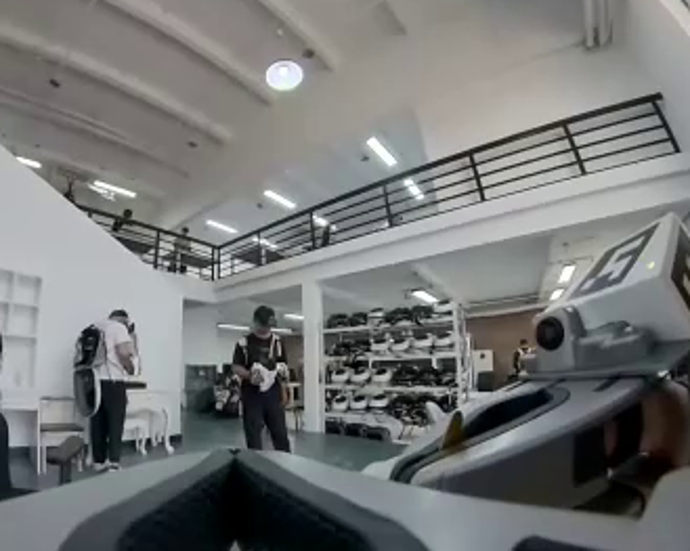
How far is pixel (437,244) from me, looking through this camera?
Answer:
4.23m
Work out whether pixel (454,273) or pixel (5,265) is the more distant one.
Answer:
pixel (454,273)
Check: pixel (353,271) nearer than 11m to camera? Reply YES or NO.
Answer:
YES
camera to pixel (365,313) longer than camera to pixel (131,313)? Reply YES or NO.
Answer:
YES
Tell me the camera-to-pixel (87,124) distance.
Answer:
4.45m
